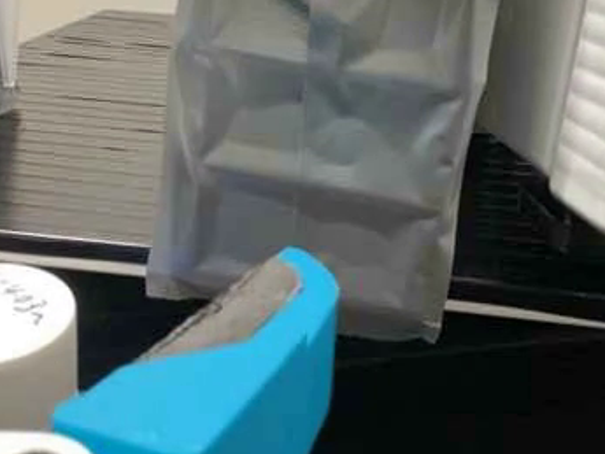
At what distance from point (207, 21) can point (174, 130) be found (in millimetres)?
35

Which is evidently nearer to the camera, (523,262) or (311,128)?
(311,128)

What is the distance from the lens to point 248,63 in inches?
8.37

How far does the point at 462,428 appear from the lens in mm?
424

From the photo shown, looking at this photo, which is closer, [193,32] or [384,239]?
[193,32]

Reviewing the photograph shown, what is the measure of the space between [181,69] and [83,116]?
0.709 ft

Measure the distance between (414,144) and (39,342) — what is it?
11.3cm

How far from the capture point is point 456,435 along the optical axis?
0.420 metres

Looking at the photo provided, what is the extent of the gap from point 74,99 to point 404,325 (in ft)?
0.922

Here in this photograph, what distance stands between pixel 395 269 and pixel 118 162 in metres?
0.169

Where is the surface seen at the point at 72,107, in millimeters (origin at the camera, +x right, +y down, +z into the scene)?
(-131, -68, 430)

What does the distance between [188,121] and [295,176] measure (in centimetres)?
3.5

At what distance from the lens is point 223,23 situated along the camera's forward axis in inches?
8.21

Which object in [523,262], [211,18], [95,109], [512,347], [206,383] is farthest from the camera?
[512,347]

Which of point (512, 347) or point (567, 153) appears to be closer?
point (567, 153)

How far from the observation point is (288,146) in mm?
222

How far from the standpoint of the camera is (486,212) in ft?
1.025

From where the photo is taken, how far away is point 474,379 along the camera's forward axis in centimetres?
46.4

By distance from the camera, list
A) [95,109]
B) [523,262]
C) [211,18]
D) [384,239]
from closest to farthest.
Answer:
[211,18]
[384,239]
[523,262]
[95,109]

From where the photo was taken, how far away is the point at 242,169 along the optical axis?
22.7 centimetres

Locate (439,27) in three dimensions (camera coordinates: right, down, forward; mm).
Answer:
(36, -53, 202)

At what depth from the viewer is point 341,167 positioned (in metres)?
0.223

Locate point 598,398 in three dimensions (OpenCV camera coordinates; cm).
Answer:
(17.1, 9.9, 45.7)
